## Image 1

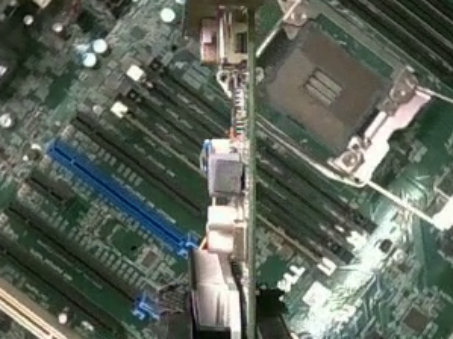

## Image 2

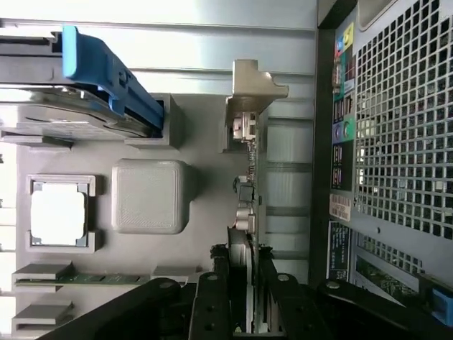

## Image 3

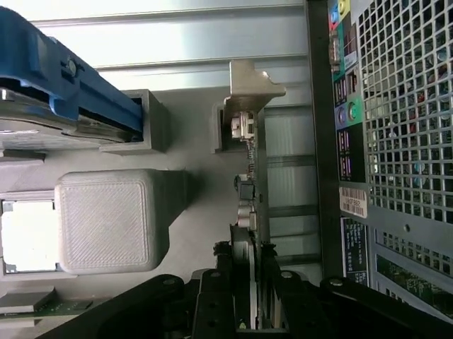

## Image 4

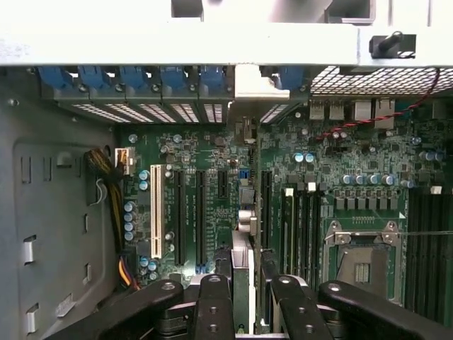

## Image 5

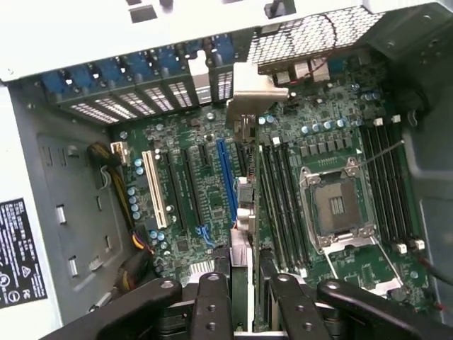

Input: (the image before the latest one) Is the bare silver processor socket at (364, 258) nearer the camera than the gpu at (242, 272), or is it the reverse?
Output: gpu
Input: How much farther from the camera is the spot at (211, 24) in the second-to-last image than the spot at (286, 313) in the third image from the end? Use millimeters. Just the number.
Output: 31
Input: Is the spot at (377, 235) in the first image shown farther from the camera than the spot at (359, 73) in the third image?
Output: Yes
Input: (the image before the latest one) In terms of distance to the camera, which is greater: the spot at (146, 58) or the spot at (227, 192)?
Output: spot at (227, 192)
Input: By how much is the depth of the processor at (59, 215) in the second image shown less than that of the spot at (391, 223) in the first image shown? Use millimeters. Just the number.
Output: 112
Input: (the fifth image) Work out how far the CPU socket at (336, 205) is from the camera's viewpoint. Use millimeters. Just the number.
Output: 317
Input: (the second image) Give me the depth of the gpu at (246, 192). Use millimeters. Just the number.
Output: 155
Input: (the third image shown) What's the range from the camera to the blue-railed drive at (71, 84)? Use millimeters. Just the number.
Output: 93
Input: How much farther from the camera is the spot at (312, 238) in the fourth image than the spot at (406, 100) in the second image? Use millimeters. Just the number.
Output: 123
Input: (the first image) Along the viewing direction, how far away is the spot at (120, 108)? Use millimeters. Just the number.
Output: 305
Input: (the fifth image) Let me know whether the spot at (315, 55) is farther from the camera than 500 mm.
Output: No
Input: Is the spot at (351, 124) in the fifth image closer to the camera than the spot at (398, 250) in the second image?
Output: No
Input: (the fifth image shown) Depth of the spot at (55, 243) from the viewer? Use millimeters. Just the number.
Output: 183
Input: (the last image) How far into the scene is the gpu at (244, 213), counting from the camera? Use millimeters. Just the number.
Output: 149
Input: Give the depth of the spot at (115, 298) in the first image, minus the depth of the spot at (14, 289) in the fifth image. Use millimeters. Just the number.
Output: 160
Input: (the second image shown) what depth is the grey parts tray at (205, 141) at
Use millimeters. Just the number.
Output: 245
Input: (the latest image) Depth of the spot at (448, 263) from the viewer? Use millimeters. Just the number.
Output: 289
